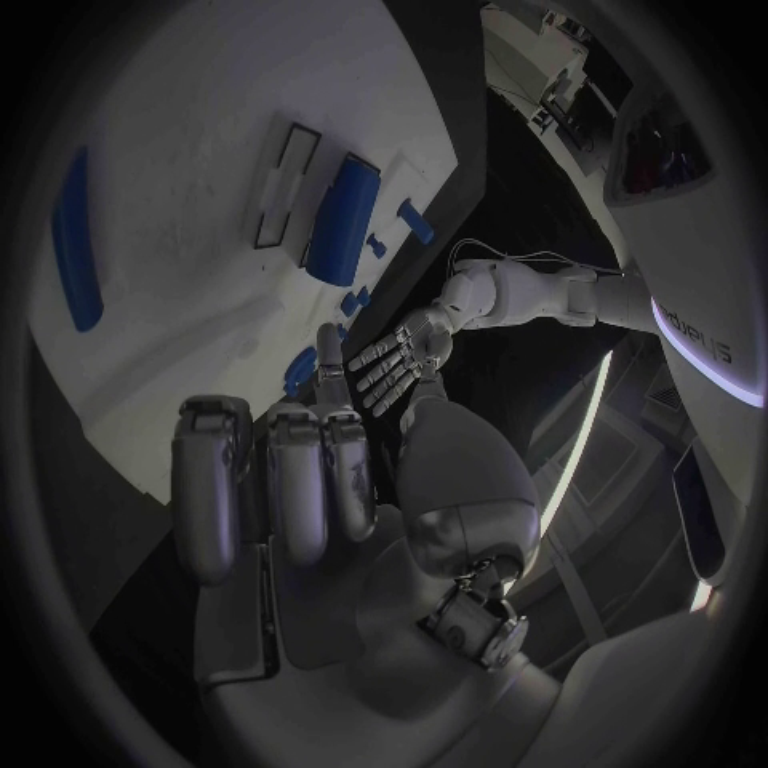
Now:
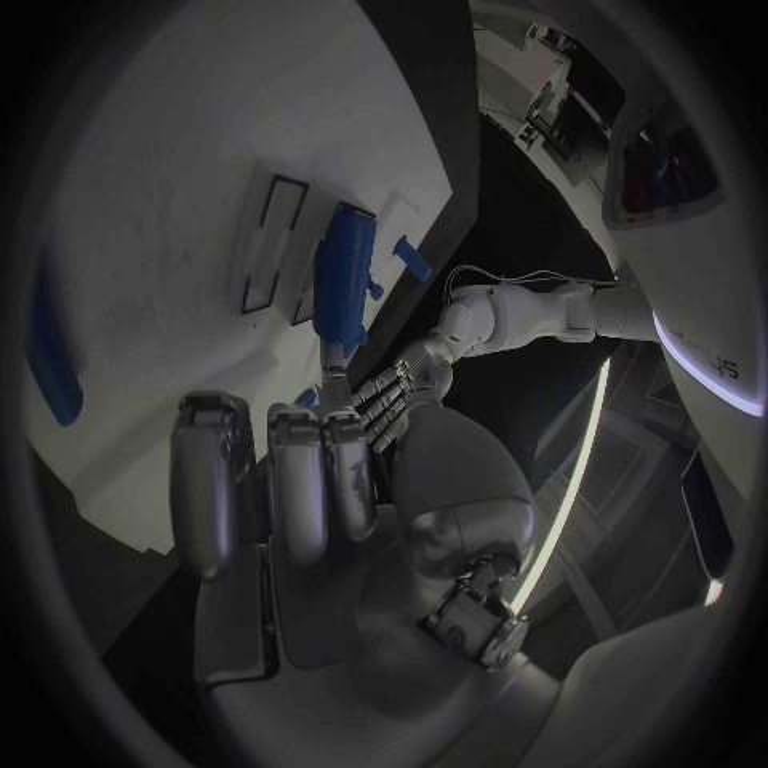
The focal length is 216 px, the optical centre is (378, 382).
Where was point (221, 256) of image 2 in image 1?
[239, 194]
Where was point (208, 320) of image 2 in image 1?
[222, 254]
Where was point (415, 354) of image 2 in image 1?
[416, 322]
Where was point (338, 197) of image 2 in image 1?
[347, 149]
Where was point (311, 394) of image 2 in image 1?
[312, 352]
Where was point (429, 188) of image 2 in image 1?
[434, 156]
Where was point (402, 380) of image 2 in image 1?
[402, 346]
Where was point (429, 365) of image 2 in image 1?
[430, 334]
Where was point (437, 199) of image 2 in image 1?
[442, 168]
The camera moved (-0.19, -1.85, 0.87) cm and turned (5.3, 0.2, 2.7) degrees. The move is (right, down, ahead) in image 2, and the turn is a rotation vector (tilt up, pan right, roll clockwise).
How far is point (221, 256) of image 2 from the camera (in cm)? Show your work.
Match in image 1: (239, 194)
Lens distortion: too large to triangulate
Depth ≈ 7.5 cm
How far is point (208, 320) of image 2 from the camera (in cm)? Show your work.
Match in image 1: (222, 254)
Lens distortion: too large to triangulate
Depth ≈ 8.9 cm
